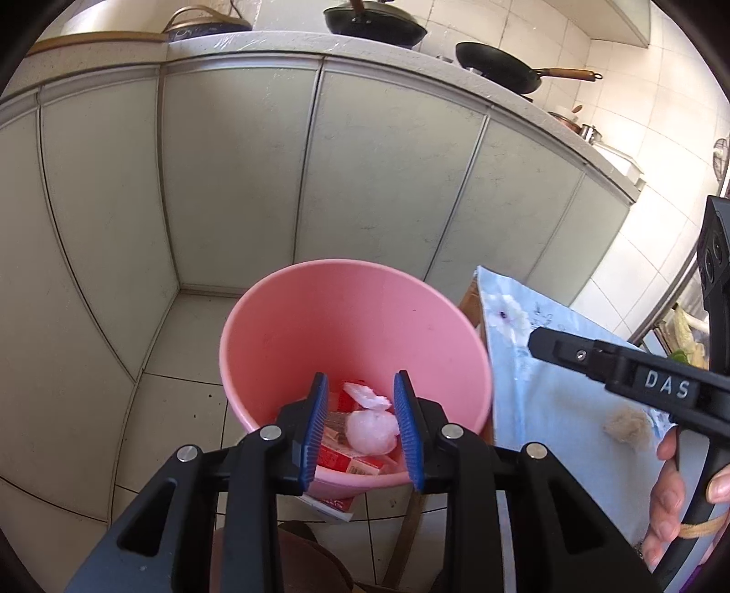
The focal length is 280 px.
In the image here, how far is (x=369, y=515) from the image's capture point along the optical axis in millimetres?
496

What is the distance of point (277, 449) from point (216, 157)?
26.71 inches

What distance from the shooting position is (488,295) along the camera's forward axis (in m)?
0.31

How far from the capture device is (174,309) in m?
0.74

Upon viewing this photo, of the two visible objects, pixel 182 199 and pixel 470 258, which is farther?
pixel 470 258

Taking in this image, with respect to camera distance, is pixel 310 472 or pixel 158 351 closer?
pixel 310 472

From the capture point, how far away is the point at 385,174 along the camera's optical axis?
24.10 inches

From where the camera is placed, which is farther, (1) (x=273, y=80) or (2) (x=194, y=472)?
(1) (x=273, y=80)

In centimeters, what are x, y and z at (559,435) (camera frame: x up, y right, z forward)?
(-11.9, 18.6, 19.9)

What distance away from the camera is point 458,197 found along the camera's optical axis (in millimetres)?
665

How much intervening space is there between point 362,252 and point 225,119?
50.3cm

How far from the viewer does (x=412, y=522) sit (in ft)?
1.57

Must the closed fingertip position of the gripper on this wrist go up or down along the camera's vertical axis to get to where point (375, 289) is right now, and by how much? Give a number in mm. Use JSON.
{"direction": "up", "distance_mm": 57}

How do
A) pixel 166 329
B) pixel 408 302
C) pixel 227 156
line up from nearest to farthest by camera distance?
pixel 408 302, pixel 227 156, pixel 166 329

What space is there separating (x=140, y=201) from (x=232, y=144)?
254 mm

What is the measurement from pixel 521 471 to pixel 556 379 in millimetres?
254

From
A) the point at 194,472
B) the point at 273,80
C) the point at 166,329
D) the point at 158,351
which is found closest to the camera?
the point at 194,472

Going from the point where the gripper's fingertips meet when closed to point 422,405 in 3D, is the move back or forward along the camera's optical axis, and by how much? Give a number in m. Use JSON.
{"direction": "back", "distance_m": 0.035}

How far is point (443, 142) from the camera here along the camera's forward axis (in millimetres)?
557

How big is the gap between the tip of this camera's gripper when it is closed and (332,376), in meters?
0.27

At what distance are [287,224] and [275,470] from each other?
2.261ft

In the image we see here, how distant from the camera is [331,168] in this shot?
0.59 m

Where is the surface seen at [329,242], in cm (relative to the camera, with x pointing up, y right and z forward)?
(18.0, -8.9, 73.3)

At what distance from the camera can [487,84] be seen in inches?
17.12

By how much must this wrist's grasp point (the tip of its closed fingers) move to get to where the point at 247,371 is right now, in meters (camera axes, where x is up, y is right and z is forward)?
(-0.015, -0.093, 0.080)

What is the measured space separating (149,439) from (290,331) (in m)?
0.55

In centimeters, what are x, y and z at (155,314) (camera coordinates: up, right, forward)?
(-1.4, -57.4, 62.6)
